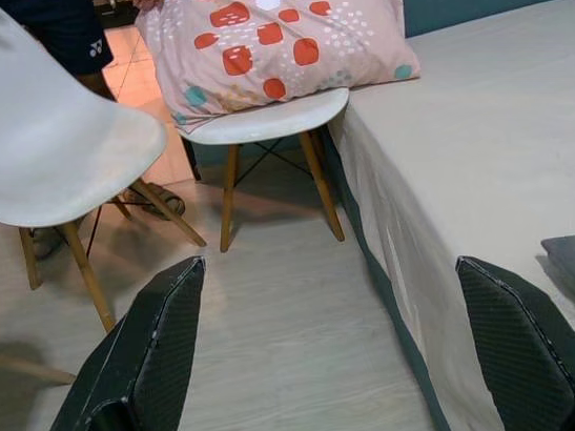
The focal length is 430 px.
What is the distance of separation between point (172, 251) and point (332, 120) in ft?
1.965

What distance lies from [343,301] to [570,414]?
1.003 meters

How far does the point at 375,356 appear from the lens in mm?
926

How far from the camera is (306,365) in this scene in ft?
3.077

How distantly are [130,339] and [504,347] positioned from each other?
0.241 feet

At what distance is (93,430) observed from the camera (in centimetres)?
6.3

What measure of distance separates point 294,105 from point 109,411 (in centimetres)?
93.7

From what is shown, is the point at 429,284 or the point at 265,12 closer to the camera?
the point at 429,284

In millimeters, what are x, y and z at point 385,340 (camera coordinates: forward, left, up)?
(952, -219, -278)

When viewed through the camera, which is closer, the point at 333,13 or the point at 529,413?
the point at 529,413

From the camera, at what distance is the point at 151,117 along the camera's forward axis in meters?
1.022

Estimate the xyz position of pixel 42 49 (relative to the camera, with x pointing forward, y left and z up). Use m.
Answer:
(1.038, 0.586, 0.397)

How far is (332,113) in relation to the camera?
926 millimetres

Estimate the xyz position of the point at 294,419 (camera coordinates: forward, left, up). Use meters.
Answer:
(0.856, -0.015, -0.409)

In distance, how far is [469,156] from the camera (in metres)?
0.718

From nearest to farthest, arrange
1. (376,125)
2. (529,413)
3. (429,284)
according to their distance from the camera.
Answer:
(529,413) < (429,284) < (376,125)

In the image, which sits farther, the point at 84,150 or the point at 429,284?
the point at 84,150

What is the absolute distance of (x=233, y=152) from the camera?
1082 mm

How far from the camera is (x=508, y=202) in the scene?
0.619 meters

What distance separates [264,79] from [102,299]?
0.641 meters

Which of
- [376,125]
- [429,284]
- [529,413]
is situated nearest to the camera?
[529,413]

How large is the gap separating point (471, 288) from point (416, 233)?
1.907 feet

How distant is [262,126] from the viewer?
3.023ft
